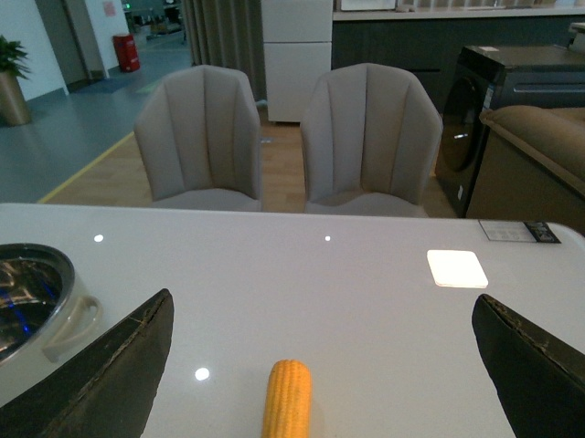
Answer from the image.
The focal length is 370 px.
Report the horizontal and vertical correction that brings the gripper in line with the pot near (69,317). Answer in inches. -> 9.9 to the left, 8.5 down
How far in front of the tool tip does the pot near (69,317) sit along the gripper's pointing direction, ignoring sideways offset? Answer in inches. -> 8.4
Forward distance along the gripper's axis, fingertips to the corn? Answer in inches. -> 5.8
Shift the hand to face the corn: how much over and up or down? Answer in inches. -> 0.5 to the left, 11.0 down
